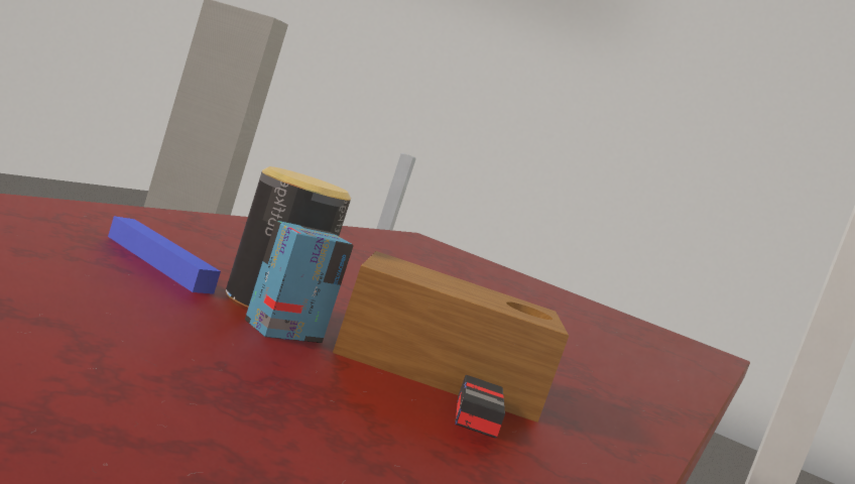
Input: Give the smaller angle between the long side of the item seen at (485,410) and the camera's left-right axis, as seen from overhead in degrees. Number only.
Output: 86
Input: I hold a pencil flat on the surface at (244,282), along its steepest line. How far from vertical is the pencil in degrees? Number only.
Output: 0
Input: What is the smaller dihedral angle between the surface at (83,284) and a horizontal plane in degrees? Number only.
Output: 0
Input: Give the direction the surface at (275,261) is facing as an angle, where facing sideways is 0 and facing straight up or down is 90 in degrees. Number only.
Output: 0
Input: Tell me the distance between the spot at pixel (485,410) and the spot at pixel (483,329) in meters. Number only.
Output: 0.079
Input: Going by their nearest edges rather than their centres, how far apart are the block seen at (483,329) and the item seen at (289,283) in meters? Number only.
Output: 0.011
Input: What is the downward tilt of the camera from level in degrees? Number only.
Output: 7
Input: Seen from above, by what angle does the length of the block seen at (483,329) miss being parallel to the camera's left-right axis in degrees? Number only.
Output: 3
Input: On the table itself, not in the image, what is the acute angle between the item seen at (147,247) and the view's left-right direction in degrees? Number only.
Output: 41
